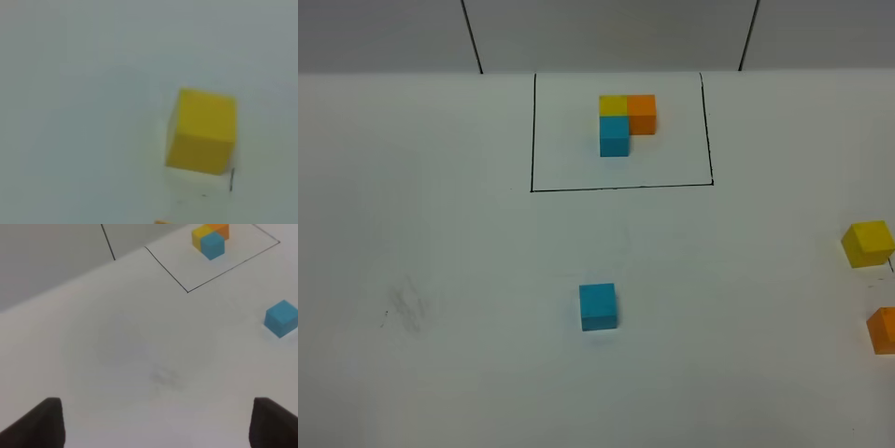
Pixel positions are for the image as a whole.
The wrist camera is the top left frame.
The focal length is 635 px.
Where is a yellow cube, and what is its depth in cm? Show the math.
Location: (201, 129)
Edges: (196, 170), (210, 92)
Span in the image = sqrt((210 - 196)^2 + (170 - 92)^2) = 79 px
Actual span ≈ 5.5 cm
Depth = focal length * actual span / span in the image = 635 * 5.5 / 79 = 44.2 cm
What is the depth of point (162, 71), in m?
0.504
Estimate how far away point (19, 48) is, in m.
0.492
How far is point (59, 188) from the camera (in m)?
0.420
